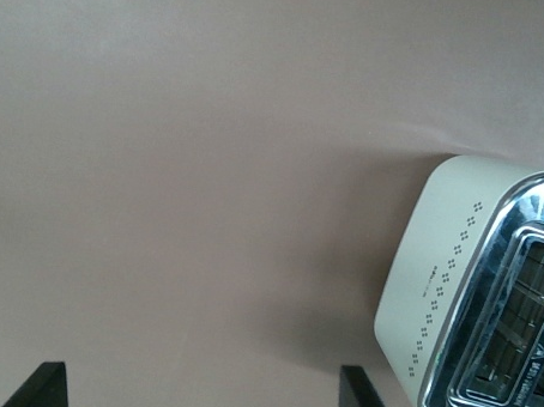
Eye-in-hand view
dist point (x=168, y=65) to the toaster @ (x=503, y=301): 0.398 metres
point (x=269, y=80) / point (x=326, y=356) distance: 0.338 metres
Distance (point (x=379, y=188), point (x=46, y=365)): 0.450 metres
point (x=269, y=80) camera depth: 0.514 metres
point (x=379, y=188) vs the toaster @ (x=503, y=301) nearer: the toaster @ (x=503, y=301)
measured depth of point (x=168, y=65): 0.506 metres
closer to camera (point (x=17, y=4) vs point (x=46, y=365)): point (x=46, y=365)
